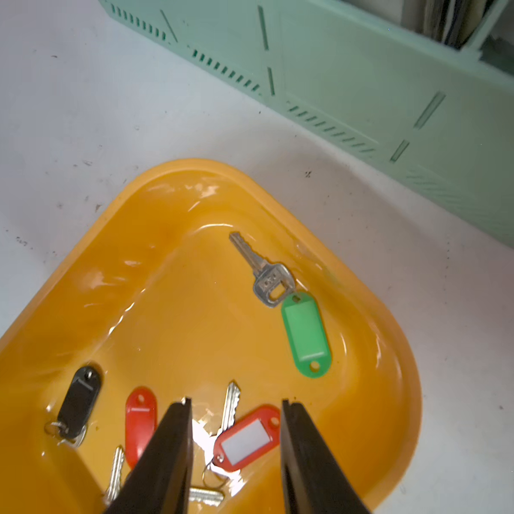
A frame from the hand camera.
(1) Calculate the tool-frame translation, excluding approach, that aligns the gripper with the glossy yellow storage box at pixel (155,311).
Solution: 6.3 cm to the left / 3.6 cm down
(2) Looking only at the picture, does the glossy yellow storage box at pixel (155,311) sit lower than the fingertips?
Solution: no
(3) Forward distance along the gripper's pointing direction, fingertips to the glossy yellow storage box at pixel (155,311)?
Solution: 10.4 cm
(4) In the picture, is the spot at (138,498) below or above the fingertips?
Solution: below
